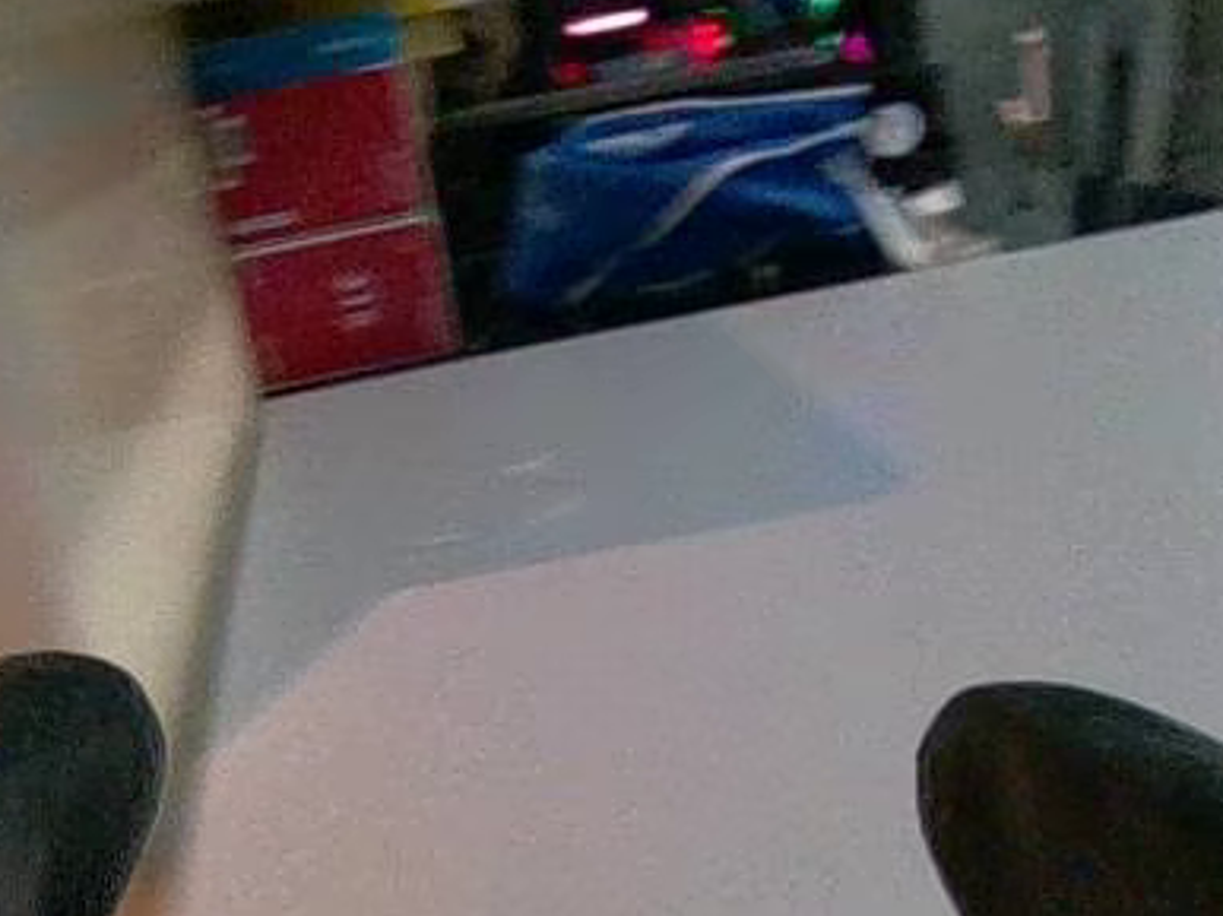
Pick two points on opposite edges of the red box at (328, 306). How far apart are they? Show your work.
Physical size ≈ 13.4 cm
Endpoints: (250, 321), (446, 285)
Size in the image = √((446 - 250)² + (321 - 285)²) = 199 px
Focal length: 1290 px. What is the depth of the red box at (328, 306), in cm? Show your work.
Distance from the camera = focal length × physical size / size in the image = 1290 × 13.4 / 199 = 86.9 cm
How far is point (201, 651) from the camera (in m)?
0.512
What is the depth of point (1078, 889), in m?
0.083
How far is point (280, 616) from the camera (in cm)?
52.6
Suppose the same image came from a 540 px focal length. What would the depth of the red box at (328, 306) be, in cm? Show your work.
Distance from the camera = focal length × physical size / size in the image = 540 × 13.4 / 199 = 36.4 cm
